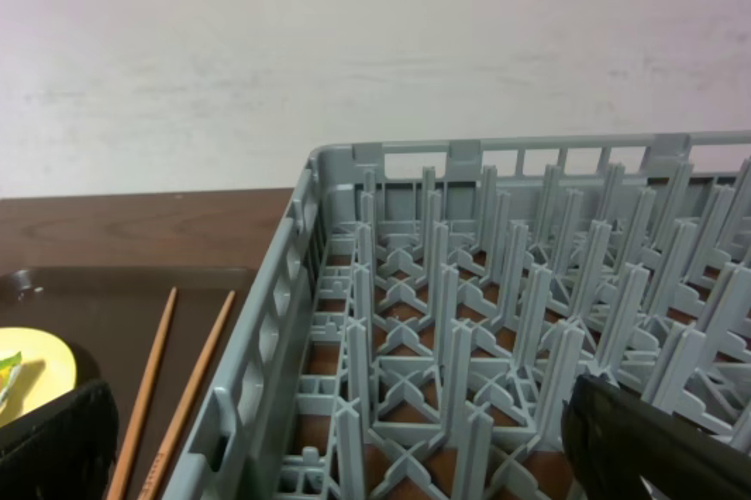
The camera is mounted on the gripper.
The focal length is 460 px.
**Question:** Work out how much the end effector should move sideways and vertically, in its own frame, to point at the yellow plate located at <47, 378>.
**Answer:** left 8.2 inches, then down 5.9 inches

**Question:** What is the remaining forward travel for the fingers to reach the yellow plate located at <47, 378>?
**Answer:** about 7.4 inches

